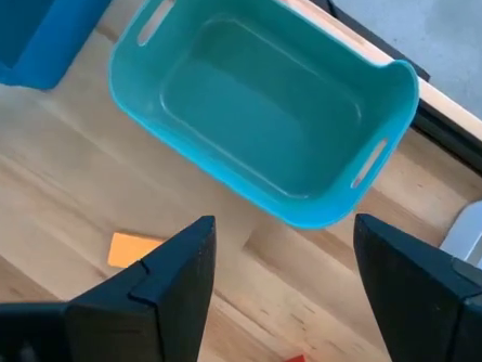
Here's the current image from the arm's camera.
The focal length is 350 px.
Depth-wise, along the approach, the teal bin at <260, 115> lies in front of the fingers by 23 centimetres.
